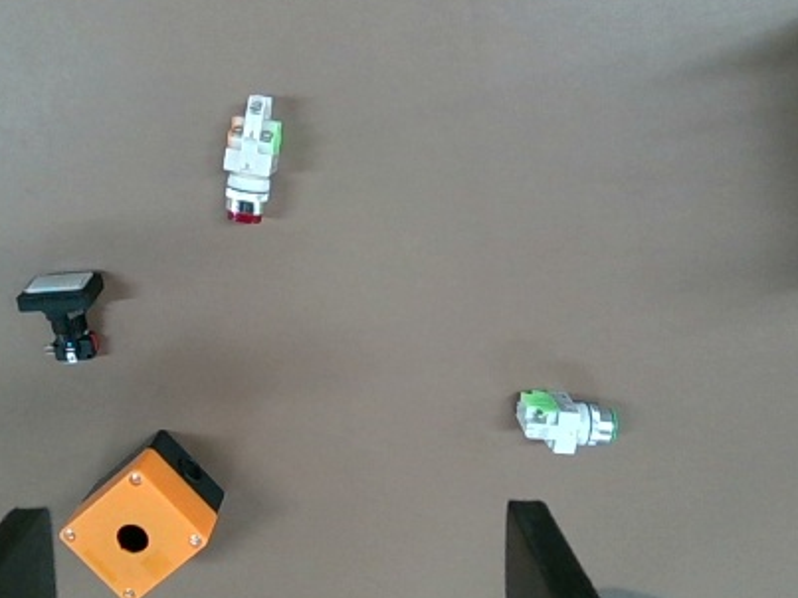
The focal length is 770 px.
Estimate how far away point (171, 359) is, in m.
0.56
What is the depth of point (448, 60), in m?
0.51
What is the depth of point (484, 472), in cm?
56.0
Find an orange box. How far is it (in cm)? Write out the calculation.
Pixel: (149, 515)
Edge pixels: (106, 478), (186, 561)
Size in pixels = sqrt((186 - 106)^2 + (561 - 478)^2) = 115 px
Physical size: about 7.7 cm
Depth = focal length * physical size / size in pixels = 770 * 7.7 / 115 = 51.6 cm
